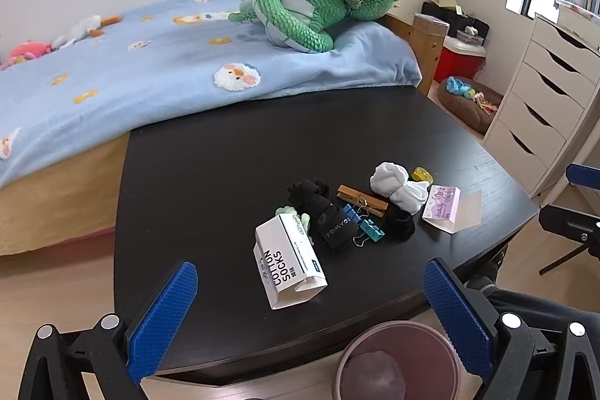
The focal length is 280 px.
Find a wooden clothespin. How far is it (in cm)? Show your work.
Pixel: (345, 193)
Edges: (337, 190), (385, 210)
Span in pixels = √((385 − 337)² + (210 − 190)²) = 52 px
True span ≈ 6.0 cm
Depth = focal length × true span / span in pixels = 280 × 6.0 / 52 = 32.3 cm
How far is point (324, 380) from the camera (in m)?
0.486
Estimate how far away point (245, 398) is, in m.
0.442
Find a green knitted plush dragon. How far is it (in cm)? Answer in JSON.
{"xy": [296, 16], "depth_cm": 50.5}
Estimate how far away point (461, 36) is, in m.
1.284
